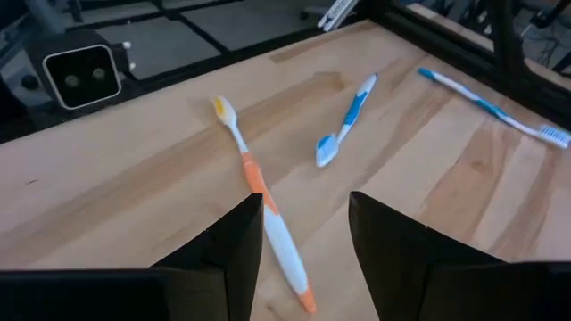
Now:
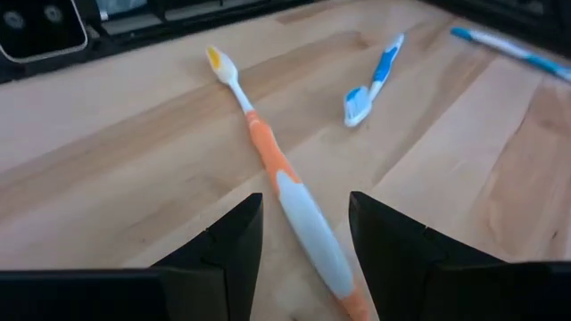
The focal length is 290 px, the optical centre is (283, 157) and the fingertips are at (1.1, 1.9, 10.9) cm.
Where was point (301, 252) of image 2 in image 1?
[276, 265]
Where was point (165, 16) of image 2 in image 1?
[180, 61]
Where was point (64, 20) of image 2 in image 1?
[105, 76]
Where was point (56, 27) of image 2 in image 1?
[99, 82]
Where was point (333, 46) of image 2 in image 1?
[315, 87]
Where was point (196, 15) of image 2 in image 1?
[205, 59]
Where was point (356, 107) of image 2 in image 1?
[325, 153]
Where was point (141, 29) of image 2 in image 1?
[161, 74]
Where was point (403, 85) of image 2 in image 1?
[368, 127]
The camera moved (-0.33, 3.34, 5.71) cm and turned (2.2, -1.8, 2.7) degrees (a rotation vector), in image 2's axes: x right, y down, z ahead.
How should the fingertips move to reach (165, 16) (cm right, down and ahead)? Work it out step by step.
Match in image 1: (180, 61)
Lens distortion: small
With the camera's turn undone = (180, 61) rotated by (-2.2, 1.8, -2.7) degrees = (187, 79)
Parallax in y = 79 - 16 = 63 px
Pixels from centre = 79 - 157 = -78 px
Depth = (focal length * move down - pixels from centre * move ahead) / parallax = (290 * 3.34 - (-78) * 5.71) / 63 = (968.6 - (-445.38)) / 63 = 1413.98 / 63 = 22.4 cm
Right of the camera ~ -9.3 cm
Down from the camera ~ -11.0 cm
From the fingertips = (right, down, depth) - fingertips = (-9.3, -11.0, 22.4) - (1.1, 1.9, 10.9) = (-10.4, -12.9, 11.5) cm
Between the fingers? no
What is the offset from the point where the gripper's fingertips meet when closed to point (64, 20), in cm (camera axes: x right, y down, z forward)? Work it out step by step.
Match in image 1: (105, 76)
Lens distortion: small
With the camera's turn undone = (105, 76) rotated by (-2.2, 1.8, -2.7) degrees = (116, 97)
Parallax in y = 97 - 20 = 77 px
Pixels from centre = 97 - 157 = -60 px
Depth = (focal length * move down - pixels from centre * move ahead) / parallax = (290 * 3.34 - (-60) * 5.71) / 77 = (968.6 - (-342.6)) / 77 = 1311.2 / 77 = 17.0 cm
Right of the camera ~ -13.1 cm
Down from the camera ~ -8.2 cm
From the fingertips = (right, down, depth) - fingertips = (-13.1, -8.2, 17.0) - (1.1, 1.9, 10.9) = (-14.2, -10.1, 6.1) cm
Between the fingers? no
